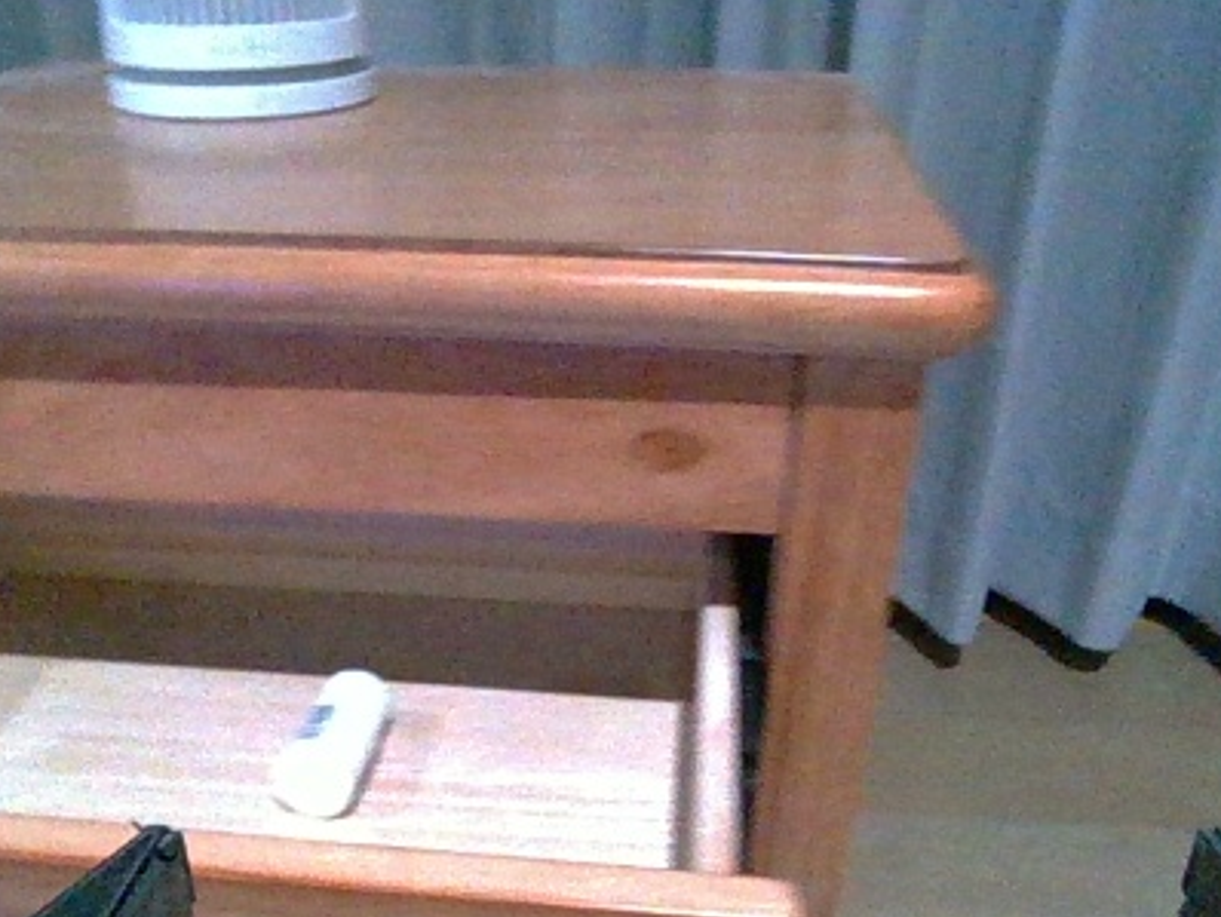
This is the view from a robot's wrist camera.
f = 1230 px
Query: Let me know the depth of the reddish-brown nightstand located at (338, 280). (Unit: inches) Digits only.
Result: 14.1
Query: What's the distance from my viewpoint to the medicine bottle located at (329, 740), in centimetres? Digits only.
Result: 46.0
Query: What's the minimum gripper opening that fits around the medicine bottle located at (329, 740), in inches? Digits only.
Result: 1.3
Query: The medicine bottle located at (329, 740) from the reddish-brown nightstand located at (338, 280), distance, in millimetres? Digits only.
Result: 181
